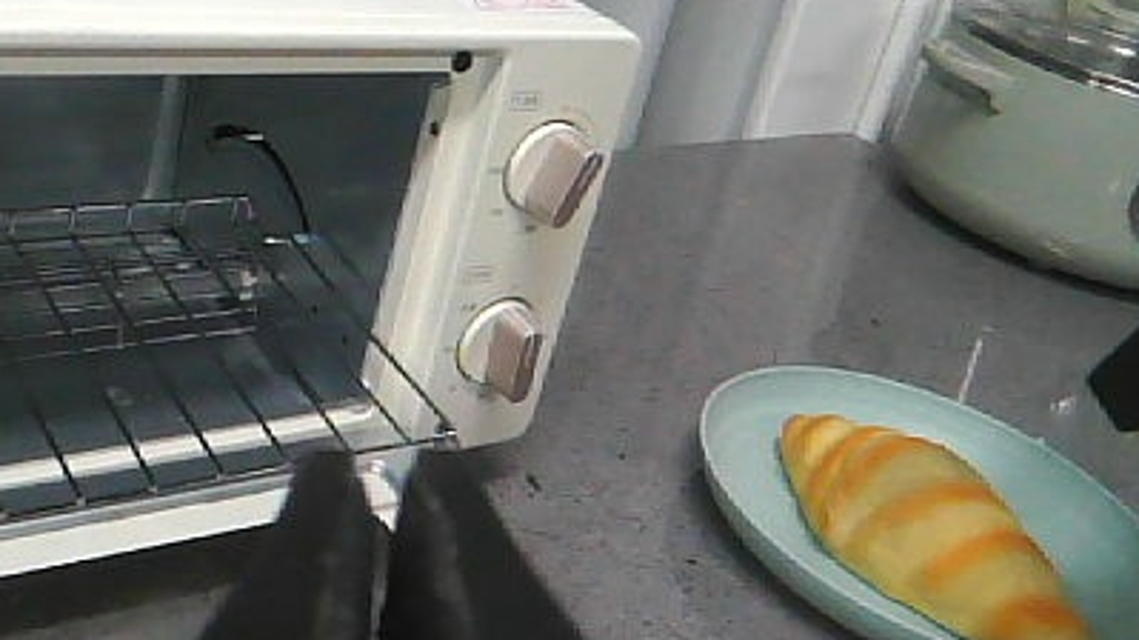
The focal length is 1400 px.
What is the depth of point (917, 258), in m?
0.915
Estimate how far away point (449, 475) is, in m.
0.108
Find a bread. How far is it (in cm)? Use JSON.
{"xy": [886, 495], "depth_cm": 57.8}
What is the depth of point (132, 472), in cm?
47.7
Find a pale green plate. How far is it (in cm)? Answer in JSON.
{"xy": [1114, 567], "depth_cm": 62.0}
